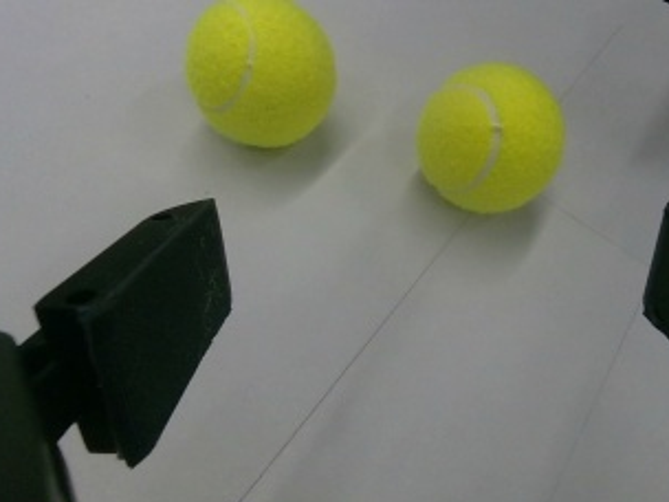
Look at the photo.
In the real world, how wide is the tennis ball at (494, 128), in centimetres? 6.3 centimetres
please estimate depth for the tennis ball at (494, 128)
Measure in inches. 7.5 inches
